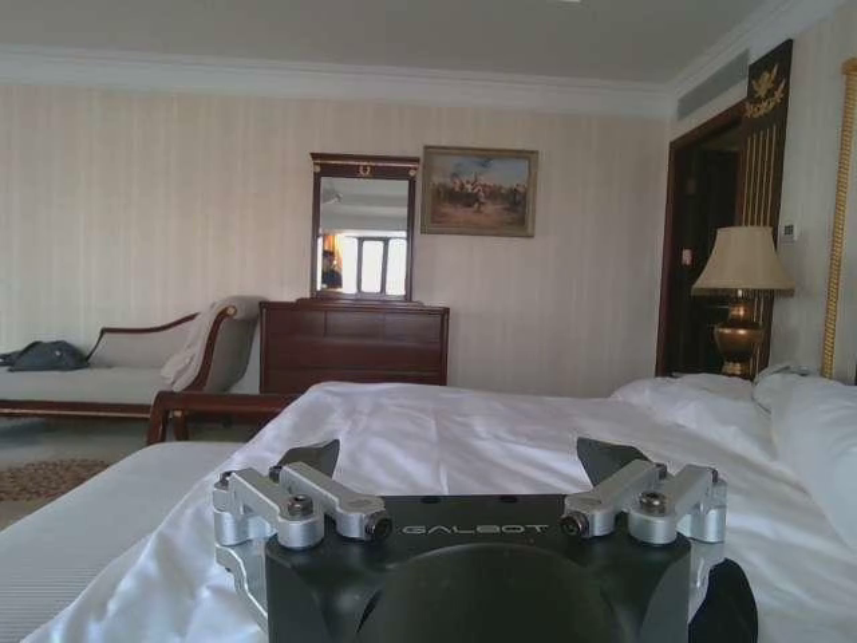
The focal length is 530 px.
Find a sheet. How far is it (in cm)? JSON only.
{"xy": [455, 429], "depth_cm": 122.8}
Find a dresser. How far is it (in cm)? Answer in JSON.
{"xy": [355, 347], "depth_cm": 323.7}
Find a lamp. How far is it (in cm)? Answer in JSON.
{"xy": [742, 261], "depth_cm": 241.1}
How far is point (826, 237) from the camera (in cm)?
228.5
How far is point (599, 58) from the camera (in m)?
3.329
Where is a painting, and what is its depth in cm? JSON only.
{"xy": [478, 189], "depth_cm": 368.8}
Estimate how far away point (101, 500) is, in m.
1.196
